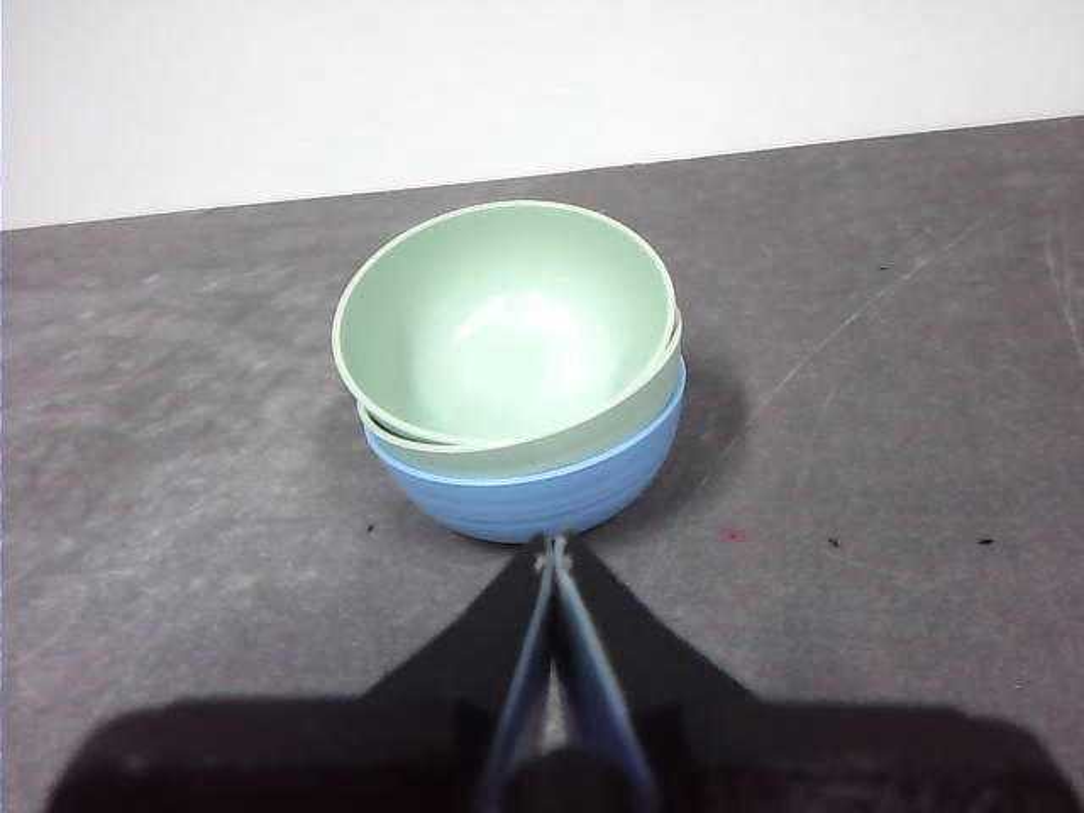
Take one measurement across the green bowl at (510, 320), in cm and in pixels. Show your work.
Physical size ~ 13.2 cm
Edge pixels: (334, 322), (673, 322)
Size in the image = 673 - 334 = 339 px
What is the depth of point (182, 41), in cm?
74.0
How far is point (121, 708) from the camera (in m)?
0.280
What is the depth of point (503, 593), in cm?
10.4
